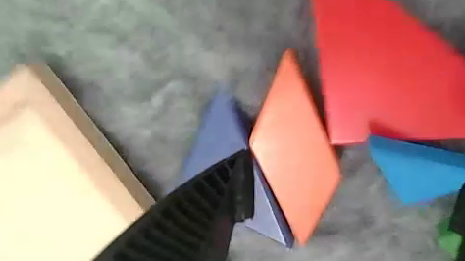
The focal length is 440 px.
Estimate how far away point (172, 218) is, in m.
0.100
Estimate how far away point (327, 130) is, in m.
0.160
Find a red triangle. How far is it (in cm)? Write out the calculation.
Pixel: (395, 80)
Opposite edges: (338, 143), (430, 30)
Size in pixels = sqrt((430 - 338)**2 + (143 - 30)**2) = 146 px
Physical size ~ 4.9 cm
Distance = focal length * physical size / size in pixels = 440 * 4.9 / 146 = 14.8 cm
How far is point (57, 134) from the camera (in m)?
0.172
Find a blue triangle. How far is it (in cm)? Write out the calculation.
Pixel: (421, 173)
Opposite edges: (425, 201), (435, 148)
Size in pixels = sqrt((435 - 425)**2 + (201 - 148)**2) = 54 px
Physical size ~ 1.9 cm
Distance = focal length * physical size / size in pixels = 440 * 1.9 / 54 = 15.5 cm
